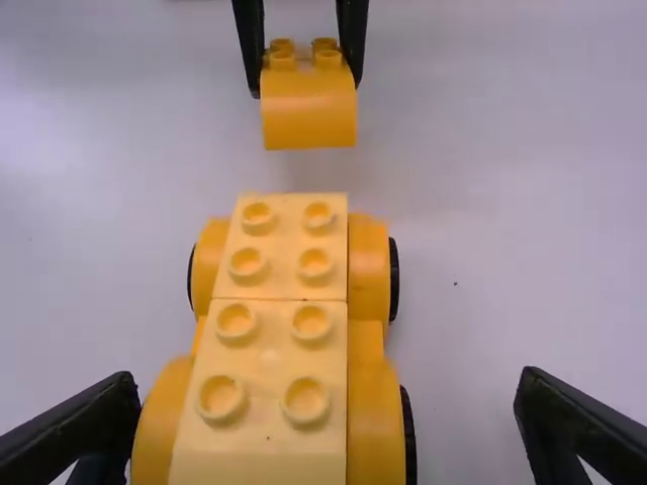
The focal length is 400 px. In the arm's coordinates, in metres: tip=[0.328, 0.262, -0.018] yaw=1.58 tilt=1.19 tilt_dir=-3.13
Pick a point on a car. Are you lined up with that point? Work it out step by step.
Car: at (274, 345)
Spot straight below the gripper: (327, 392)
Offset right in the image ≈ -0.011 m
Offset up in the image ≈ 0.003 m
Image right, in the arm's axes = (cos(yaw), sin(yaw)) = (cos(1.58), sin(1.58)) = (-0.009, 1.000)
Image up, in the arm's axes = (-sin(yaw), cos(yaw)) = (-1.000, -0.009)
Move = offset right × image right + offset up × image up = -0.011 × (-0.009, 1.000) + 0.003 × (-1.000, -0.009) = (-0.003, -0.011) m
New position = tip + move = (0.328, 0.262) + (-0.003, -0.011) = (0.325, 0.251) m
Length of the move = √((-0.003)² + (-0.011)²) = 0.011 m
Lined up (within 0.02 m)? 0.011 < 0.02, so yes
